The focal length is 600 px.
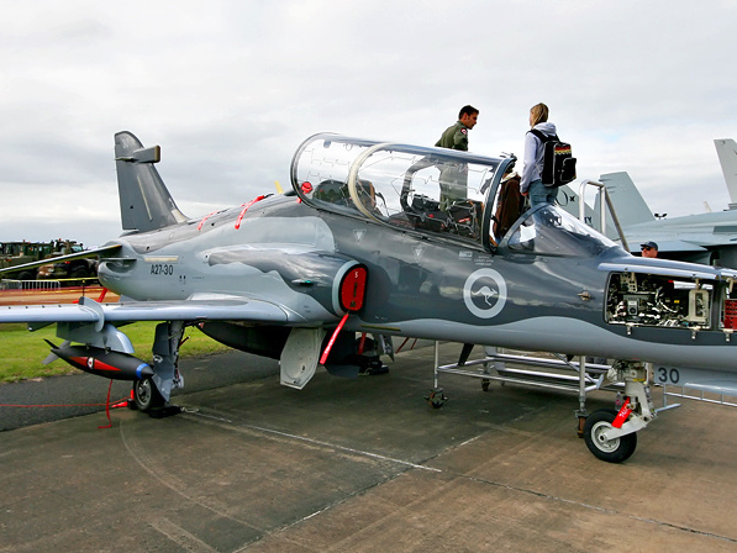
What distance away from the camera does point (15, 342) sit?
11.3m

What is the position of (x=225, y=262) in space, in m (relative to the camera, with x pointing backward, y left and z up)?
(-7.29, 1.77, 0.17)

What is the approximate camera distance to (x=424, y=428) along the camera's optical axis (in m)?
6.10

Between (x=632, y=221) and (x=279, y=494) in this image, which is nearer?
(x=279, y=494)

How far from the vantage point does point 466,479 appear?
15.3ft

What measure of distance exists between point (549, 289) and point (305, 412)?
10.3 feet

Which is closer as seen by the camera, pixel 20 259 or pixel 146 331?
pixel 146 331

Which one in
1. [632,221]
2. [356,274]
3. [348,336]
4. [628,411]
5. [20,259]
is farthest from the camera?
[20,259]

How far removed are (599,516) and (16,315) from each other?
5.31 m

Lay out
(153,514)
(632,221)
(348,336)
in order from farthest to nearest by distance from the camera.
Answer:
1. (632,221)
2. (348,336)
3. (153,514)

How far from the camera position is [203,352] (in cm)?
1091

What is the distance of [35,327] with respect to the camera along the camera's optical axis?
20.2 ft

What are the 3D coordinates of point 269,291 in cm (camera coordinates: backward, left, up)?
(-668, 112, -17)

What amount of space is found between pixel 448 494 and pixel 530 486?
662 mm

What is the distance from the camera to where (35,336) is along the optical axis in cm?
1218

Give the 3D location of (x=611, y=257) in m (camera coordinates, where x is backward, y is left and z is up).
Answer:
(-5.08, -2.04, 0.16)

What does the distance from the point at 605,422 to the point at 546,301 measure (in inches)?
45.7

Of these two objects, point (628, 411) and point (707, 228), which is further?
point (707, 228)

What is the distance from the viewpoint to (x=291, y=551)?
3.46 m

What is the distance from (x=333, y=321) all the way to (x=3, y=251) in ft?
111

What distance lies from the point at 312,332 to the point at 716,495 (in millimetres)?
4104

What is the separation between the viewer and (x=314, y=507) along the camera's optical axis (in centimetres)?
409

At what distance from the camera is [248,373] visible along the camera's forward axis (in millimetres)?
9054
